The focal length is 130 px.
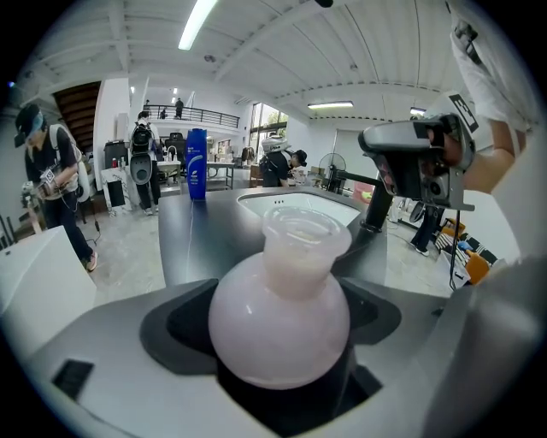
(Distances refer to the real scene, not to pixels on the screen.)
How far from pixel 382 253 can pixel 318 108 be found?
15.742ft

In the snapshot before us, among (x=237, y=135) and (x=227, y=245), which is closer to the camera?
(x=227, y=245)

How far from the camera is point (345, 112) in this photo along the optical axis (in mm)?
3035

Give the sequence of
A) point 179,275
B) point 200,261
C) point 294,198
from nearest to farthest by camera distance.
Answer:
1. point 179,275
2. point 200,261
3. point 294,198

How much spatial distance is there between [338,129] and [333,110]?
776mm

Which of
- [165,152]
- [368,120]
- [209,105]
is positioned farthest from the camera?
[209,105]

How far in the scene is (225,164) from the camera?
261.9 centimetres

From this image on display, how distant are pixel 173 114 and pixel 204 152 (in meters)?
8.387

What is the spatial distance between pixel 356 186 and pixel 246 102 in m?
6.913

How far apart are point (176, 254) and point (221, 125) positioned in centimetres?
830.0

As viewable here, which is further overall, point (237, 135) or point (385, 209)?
point (237, 135)

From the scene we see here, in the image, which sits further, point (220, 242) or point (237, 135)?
point (237, 135)

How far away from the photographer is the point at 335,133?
3.875 m

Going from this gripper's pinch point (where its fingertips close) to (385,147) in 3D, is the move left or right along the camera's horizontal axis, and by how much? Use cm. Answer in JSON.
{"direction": "right", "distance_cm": 10.9}

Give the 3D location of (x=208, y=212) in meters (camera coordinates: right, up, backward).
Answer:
(-0.141, 0.012, -0.248)

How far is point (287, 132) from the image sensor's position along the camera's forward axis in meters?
5.021

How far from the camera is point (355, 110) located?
2.756 metres

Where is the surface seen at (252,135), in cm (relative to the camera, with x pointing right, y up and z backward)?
(-127.0, 441.4, -615.8)

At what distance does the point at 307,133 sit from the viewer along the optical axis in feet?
14.852

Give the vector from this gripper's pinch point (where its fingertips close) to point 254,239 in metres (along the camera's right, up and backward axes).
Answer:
(-0.041, 0.022, -0.078)

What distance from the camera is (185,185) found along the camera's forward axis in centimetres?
249.4

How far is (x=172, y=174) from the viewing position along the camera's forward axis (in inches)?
98.35

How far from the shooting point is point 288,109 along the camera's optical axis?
132.49 inches

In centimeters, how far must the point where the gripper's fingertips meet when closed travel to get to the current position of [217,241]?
10.8

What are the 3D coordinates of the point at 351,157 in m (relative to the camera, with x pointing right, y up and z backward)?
(2.595, 2.085, -3.859)

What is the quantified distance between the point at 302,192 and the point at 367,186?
3.686 meters
